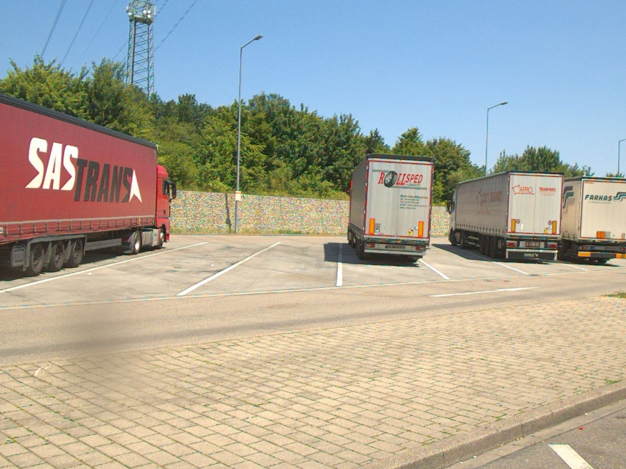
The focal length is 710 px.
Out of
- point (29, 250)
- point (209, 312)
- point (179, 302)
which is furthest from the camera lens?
point (29, 250)

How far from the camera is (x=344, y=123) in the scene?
203 ft

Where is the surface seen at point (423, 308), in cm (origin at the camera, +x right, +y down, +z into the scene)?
(207, 133, 1312)

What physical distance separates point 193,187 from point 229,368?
1687 inches

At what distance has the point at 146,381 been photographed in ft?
20.7

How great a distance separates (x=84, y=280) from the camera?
17.6m

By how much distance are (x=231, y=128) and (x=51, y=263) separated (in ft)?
123

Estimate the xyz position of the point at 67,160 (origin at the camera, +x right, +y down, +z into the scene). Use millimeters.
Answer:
(-6583, -1897, 19412)

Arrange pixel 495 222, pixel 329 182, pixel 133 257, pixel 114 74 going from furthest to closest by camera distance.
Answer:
pixel 329 182, pixel 114 74, pixel 495 222, pixel 133 257

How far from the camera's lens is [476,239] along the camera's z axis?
41.3 meters

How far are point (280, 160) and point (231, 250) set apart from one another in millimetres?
25444

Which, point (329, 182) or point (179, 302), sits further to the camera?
point (329, 182)

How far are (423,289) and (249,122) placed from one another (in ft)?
133

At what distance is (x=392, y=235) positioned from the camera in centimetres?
2656

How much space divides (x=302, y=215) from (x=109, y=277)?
115 ft

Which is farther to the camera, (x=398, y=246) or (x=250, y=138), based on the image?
(x=250, y=138)

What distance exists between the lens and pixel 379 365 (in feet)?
23.5

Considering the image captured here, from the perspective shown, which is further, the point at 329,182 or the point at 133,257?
the point at 329,182

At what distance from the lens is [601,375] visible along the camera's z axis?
7038 millimetres

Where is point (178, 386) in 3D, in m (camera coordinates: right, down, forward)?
(-1.17, 1.25, 6.21)

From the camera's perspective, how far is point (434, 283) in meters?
20.5

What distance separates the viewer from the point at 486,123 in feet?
223

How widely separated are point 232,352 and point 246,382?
1.50 meters
